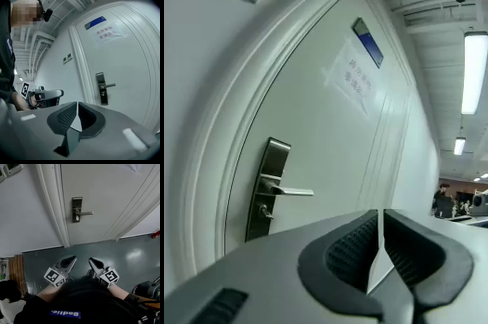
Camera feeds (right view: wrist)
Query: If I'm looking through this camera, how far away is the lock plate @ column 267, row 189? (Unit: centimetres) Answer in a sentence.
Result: The camera is separated from the lock plate @ column 267, row 189 by 42.7 cm.
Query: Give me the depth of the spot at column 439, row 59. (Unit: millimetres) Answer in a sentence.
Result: From the lens, the spot at column 439, row 59 is about 949 mm away.
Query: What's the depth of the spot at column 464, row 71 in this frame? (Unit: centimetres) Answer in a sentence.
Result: The spot at column 464, row 71 lies at roughly 67.0 cm from the camera.
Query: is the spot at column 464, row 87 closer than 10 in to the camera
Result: No
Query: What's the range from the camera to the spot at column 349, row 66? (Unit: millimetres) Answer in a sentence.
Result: The depth of the spot at column 349, row 66 is 541 mm.
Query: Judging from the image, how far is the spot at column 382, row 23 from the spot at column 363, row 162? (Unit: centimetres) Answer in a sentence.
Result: The spot at column 382, row 23 and the spot at column 363, row 162 are 90.6 cm apart.
